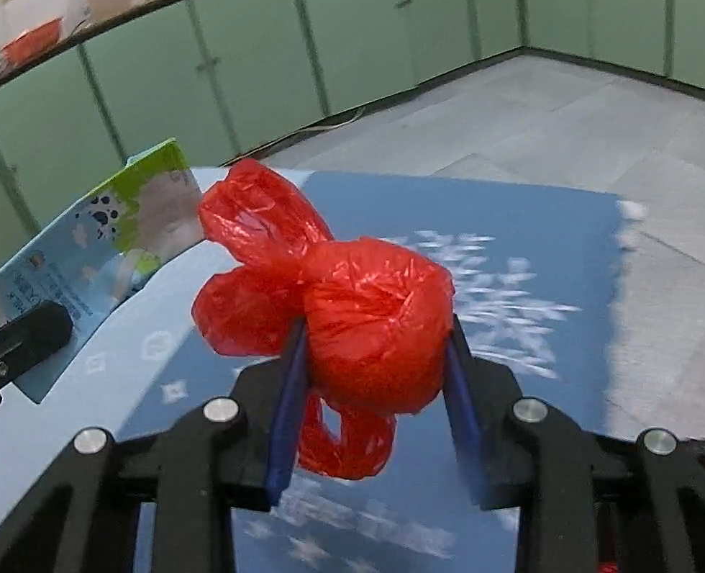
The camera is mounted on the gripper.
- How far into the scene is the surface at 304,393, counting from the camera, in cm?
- 10.2 cm.
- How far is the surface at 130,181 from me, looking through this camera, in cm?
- 16.3 cm.
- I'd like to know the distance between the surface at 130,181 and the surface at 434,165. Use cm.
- 140.0 cm.
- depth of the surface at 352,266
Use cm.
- 11.4 cm.
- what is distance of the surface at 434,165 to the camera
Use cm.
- 145.9 cm.
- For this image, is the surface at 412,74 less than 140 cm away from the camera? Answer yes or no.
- No.
